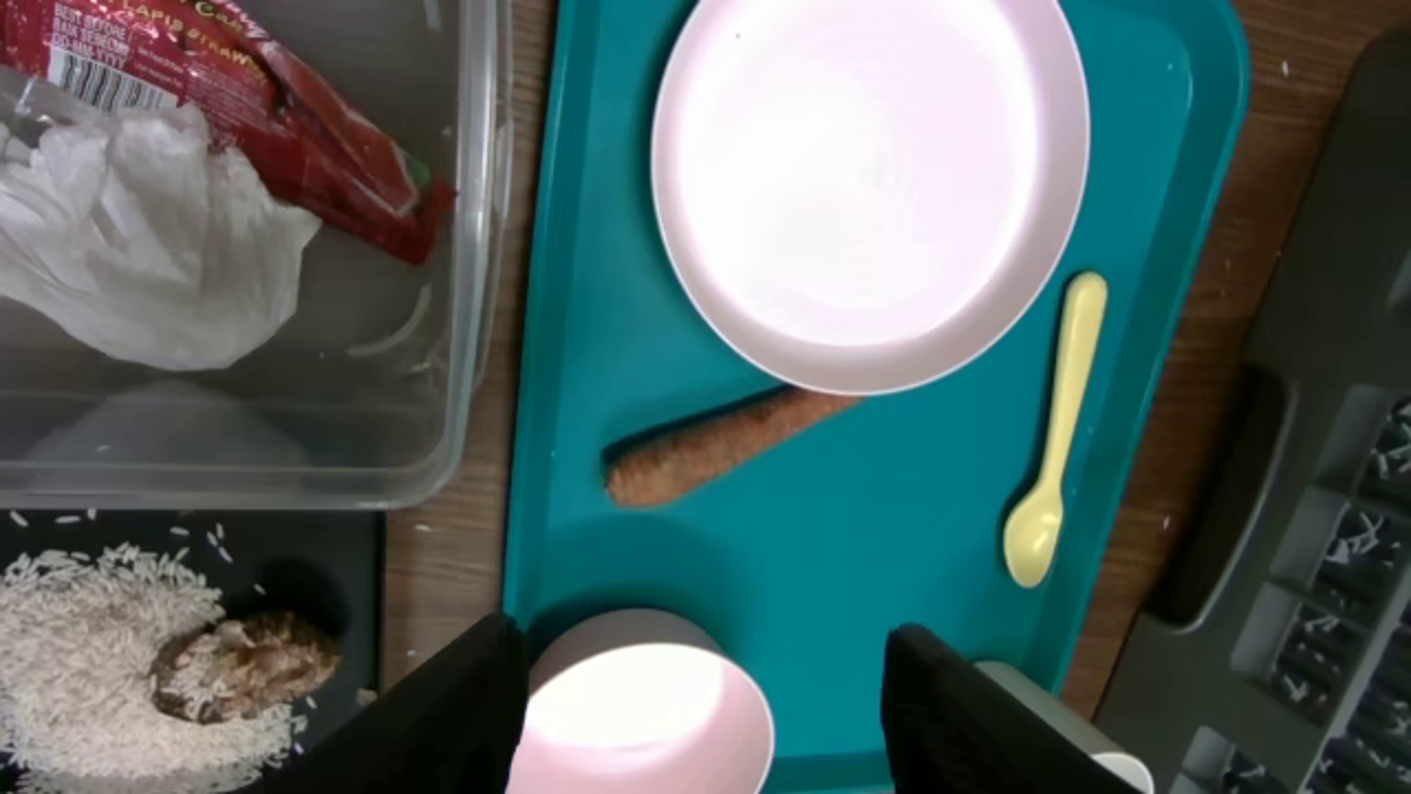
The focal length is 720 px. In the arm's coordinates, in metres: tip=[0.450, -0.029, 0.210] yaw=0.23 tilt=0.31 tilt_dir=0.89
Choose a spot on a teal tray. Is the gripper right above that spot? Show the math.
Teal tray: at (834, 543)
Going straight down, the gripper lands at: (576, 346)
Offset right in the picture ≈ 0.120 m
Offset up in the picture ≈ -0.102 m
Picture right, in the arm's axes = (cos(yaw), sin(yaw)) = (cos(0.23), sin(0.23)) = (0.974, 0.228)
Picture up, in the arm's axes = (-sin(yaw), cos(yaw)) = (-0.228, 0.974)
Move = offset right × picture right + offset up × picture up = 0.120 × (0.974, 0.228) + (-0.102) × (-0.228, 0.974) = (0.140, -0.072) m
Target = tip + move = (0.450, -0.029) + (0.140, -0.072) = (0.590, -0.101) m
Distance to move = √(0.140² + (-0.072)²) = 0.157 m
Lined up (within 0.02 m)? 0.157 ≥ 0.02, so no
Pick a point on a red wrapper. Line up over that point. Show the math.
Red wrapper: at (135, 54)
Going straight down, the gripper lands at: (576, 346)
Offset right in the picture ≈ -0.134 m
Offset up in the picture ≈ 0.101 m
Picture right, in the arm's axes = (cos(yaw), sin(yaw)) = (cos(0.23), sin(0.23)) = (0.974, 0.228)
Picture up, in the arm's axes = (-sin(yaw), cos(yaw)) = (-0.228, 0.974)
Move = offset right × picture right + offset up × picture up = -0.134 × (0.974, 0.228) + 0.101 × (-0.228, 0.974) = (-0.154, 0.068) m
Target = tip + move = (0.450, -0.029) + (-0.154, 0.068) = (0.296, 0.039) m
Distance to move = √((-0.154)² + 0.068²) = 0.168 m
Already lined up (within 0.02 m)? 0.168 ≥ 0.02, so no
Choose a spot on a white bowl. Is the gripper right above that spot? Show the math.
White bowl: at (869, 131)
Going straight down, the gripper lands at: (576, 346)
Offset right in the picture ≈ 0.121 m
Offset up in the picture ≈ 0.088 m
Picture right, in the arm's axes = (cos(yaw), sin(yaw)) = (cos(0.23), sin(0.23)) = (0.974, 0.228)
Picture up, in the arm's axes = (-sin(yaw), cos(yaw)) = (-0.228, 0.974)
Move = offset right × picture right + offset up × picture up = 0.121 × (0.974, 0.228) + 0.088 × (-0.228, 0.974) = (0.098, 0.113) m
Target = tip + move = (0.450, -0.029) + (0.098, 0.113) = (0.548, 0.084) m
Distance to move = √(0.098² + 0.113²) = 0.150 m
Lined up (within 0.02 m)? 0.150 ≥ 0.02, so no
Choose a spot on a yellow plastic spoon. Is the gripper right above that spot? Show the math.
Yellow plastic spoon: at (1037, 519)
Going straight down, the gripper lands at: (576, 346)
Offset right in the picture ≈ 0.226 m
Offset up in the picture ≈ -0.094 m
Picture right, in the arm's axes = (cos(yaw), sin(yaw)) = (cos(0.23), sin(0.23)) = (0.974, 0.228)
Picture up, in the arm's axes = (-sin(yaw), cos(yaw)) = (-0.228, 0.974)
Move = offset right × picture right + offset up × picture up = 0.226 × (0.974, 0.228) + (-0.094) × (-0.228, 0.974) = (0.242, -0.040) m
Target = tip + move = (0.450, -0.029) + (0.242, -0.040) = (0.692, -0.069) m
Distance to move = √(0.242² + (-0.040)²) = 0.245 m
Lined up (within 0.02 m)? 0.245 ≥ 0.02, so no
